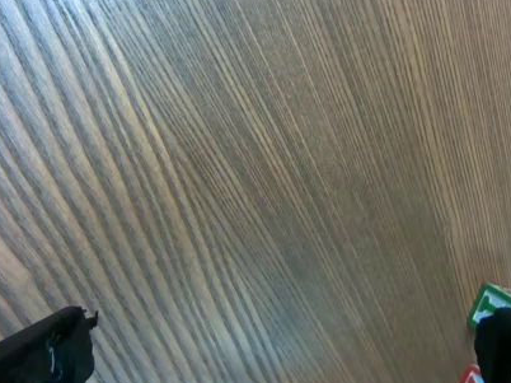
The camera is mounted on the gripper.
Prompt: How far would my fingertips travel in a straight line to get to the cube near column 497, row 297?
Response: 220 mm, roughly.

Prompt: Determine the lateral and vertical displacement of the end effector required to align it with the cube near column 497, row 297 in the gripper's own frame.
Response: It's 133 mm right and 111 mm down.

